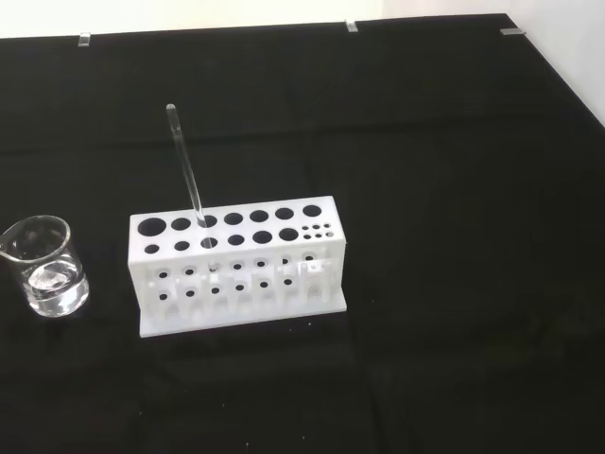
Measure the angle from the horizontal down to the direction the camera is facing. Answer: 46°.
